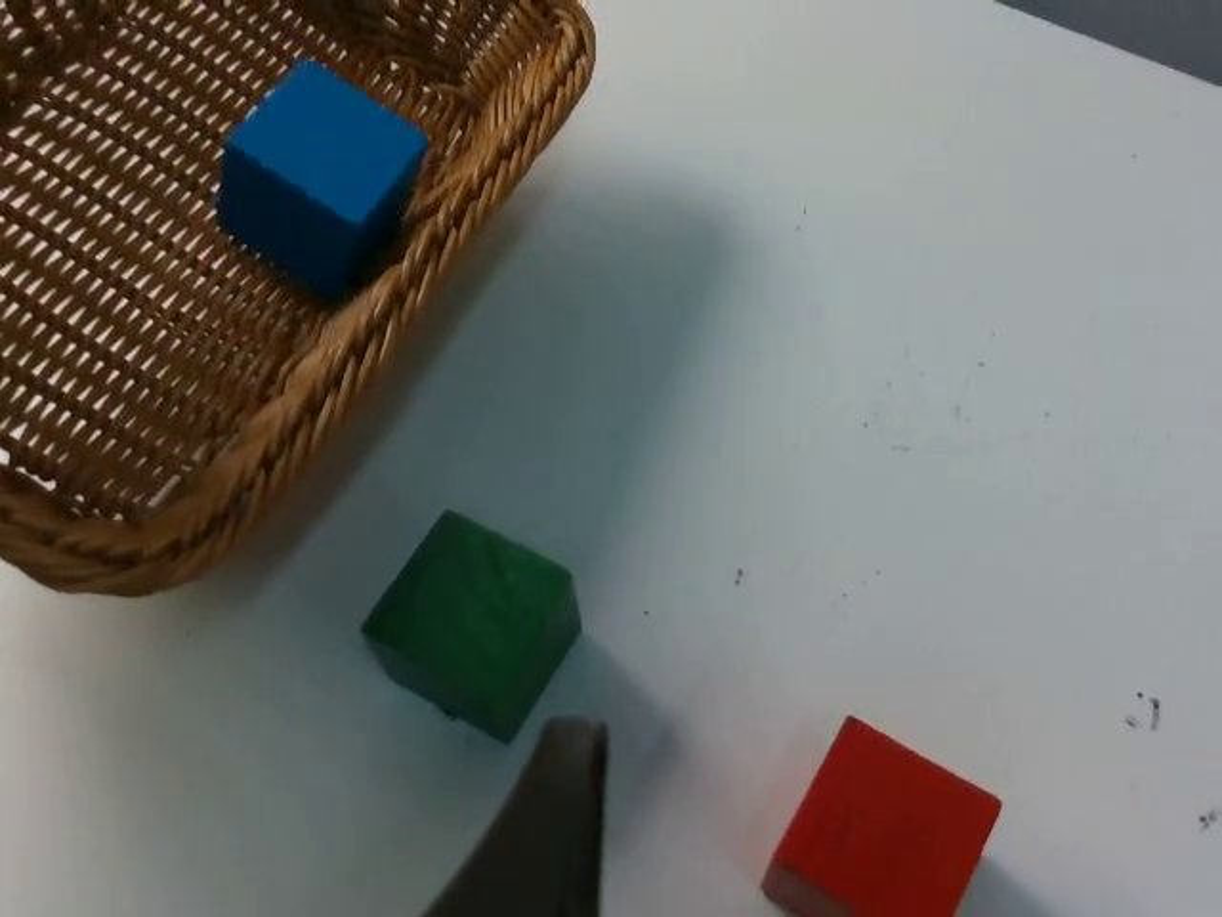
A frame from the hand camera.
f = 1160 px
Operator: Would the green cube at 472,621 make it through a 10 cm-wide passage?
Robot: yes
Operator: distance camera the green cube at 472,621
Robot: 36.1 cm
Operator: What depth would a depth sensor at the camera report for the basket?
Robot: 41.0 cm
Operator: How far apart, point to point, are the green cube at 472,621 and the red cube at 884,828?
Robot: 13.5 cm
